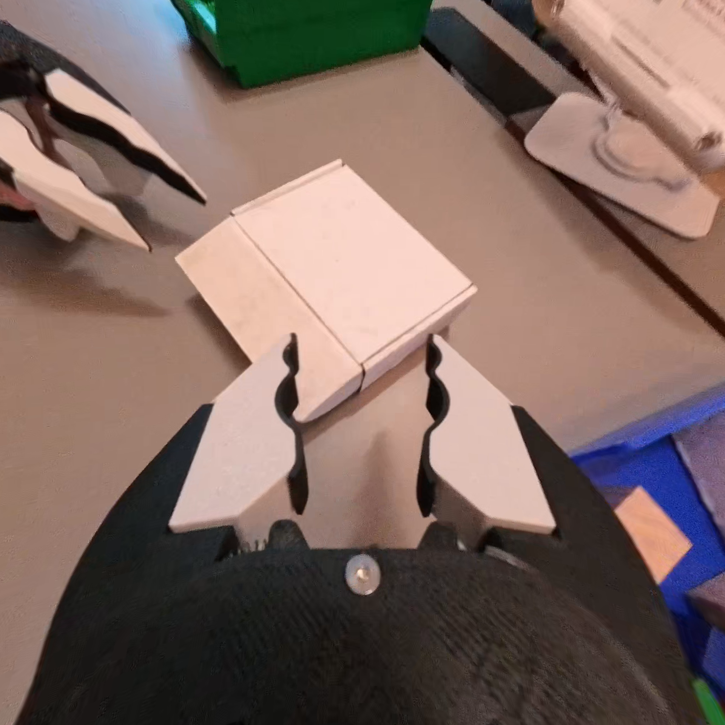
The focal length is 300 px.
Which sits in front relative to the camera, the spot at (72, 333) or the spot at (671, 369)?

the spot at (72, 333)

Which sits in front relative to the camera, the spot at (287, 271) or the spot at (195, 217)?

the spot at (287, 271)

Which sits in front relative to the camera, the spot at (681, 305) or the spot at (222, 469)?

the spot at (222, 469)

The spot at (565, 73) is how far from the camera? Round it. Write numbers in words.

forty-four centimetres

